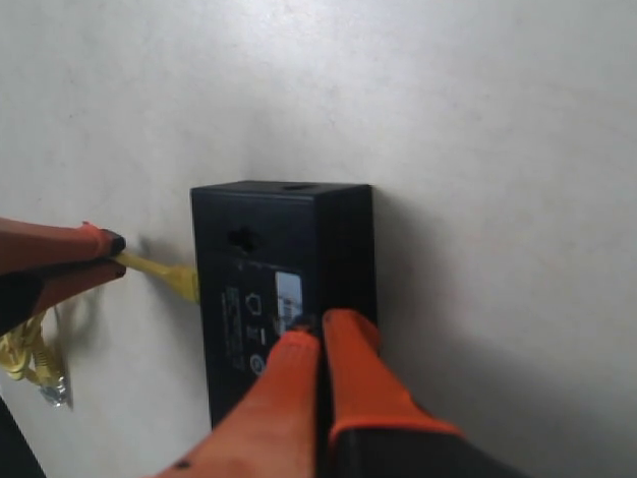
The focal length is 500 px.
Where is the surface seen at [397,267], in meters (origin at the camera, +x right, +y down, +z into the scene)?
(0.020, 0.007, 0.128)

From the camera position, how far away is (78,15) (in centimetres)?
22.2

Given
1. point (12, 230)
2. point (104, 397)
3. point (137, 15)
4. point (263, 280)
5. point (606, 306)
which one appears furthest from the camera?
point (104, 397)

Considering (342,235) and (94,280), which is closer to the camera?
(342,235)

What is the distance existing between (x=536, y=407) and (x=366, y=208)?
0.191ft

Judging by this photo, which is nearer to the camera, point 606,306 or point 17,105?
point 606,306

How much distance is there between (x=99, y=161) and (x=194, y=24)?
9.6cm

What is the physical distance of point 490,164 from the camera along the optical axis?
0.351 ft

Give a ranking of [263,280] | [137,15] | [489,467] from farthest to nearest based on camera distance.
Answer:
1. [137,15]
2. [263,280]
3. [489,467]

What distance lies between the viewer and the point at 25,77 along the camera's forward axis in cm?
27.6

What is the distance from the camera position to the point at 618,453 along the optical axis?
0.333ft

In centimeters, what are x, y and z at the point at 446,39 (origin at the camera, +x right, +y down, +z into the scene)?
(2.8, -4.4, 10.8)

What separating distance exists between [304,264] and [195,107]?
90mm

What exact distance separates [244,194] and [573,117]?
0.073 m

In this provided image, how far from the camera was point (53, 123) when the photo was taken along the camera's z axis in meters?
0.261

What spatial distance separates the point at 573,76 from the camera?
3.67 inches

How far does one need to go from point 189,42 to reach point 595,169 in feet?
0.439

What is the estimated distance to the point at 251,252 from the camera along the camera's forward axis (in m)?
0.124

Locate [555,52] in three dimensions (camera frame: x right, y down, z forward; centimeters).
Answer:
(4.5, -3.5, 9.4)

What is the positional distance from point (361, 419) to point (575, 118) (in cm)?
6.7

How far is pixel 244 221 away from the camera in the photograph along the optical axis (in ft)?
0.407

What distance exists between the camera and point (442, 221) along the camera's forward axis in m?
0.117
